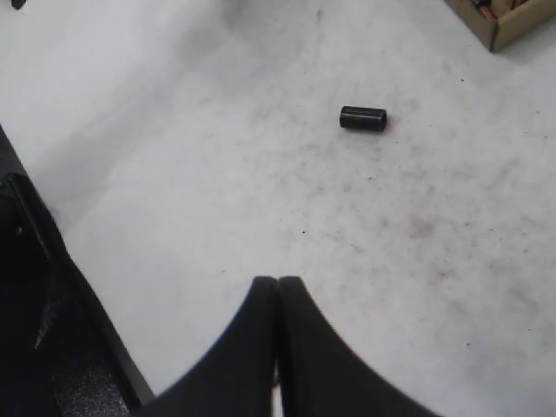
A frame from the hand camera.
[request] What's the camera depth reading for point (129, 332)?
[reply] 38.5 cm
[request] What distance is there between point (129, 332) and point (479, 30)?
[reply] 38.3 cm
[request] Point (369, 180) closer than point (433, 356)? Answer yes or no.
[reply] No
[request] Point (479, 30) is how far from the camera?
[reply] 32.2 cm
[request] Please tell me the depth of point (463, 217) as seen from the camera.
[reply] 30.4 cm
[request] How far back from the lens is point (372, 321)?
[reply] 30.9 cm
[request] Could you estimate how far point (313, 270) is from the camera?
[reply] 33.5 cm
